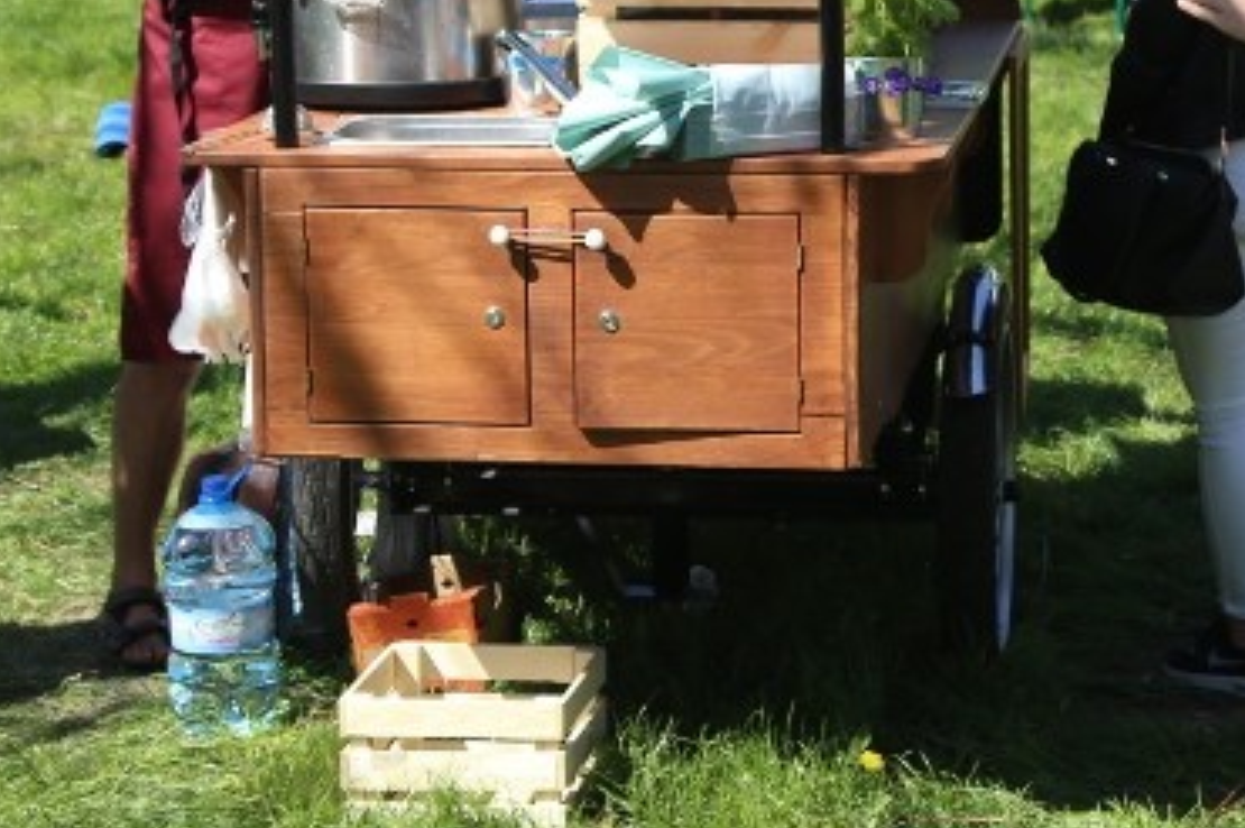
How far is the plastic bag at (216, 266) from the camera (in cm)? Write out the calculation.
Edge pixels: (211, 171), (211, 363)
Actual span ~ 31.2 cm
Span in pixels = 363 - 171 = 192 px
Focal length ~ 2810 px
Distance from the camera = focal length * actual span / span in pixels = 2810 * 31.2 / 192 = 456.6 cm
